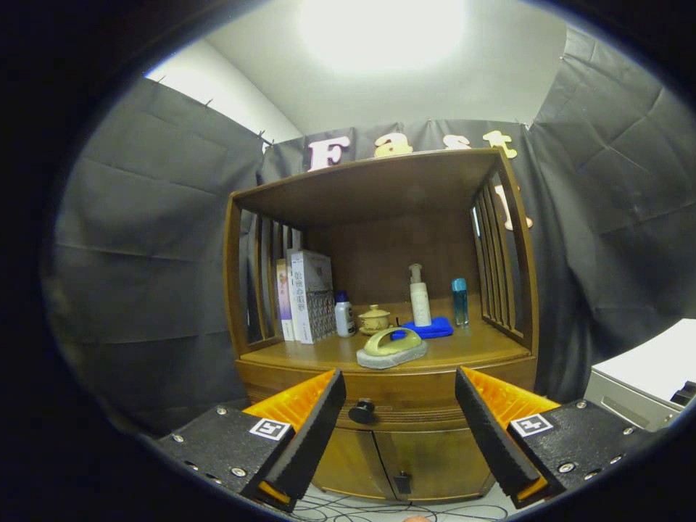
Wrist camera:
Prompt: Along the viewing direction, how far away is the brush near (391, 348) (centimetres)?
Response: approximately 36 centimetres

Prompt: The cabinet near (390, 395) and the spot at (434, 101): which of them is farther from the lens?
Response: the spot at (434, 101)

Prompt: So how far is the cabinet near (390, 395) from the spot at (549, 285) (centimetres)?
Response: approximately 120 centimetres

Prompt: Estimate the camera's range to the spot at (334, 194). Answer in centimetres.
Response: approximately 52 centimetres

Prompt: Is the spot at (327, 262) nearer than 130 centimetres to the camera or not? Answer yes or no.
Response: yes

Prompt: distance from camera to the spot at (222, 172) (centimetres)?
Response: approximately 115 centimetres

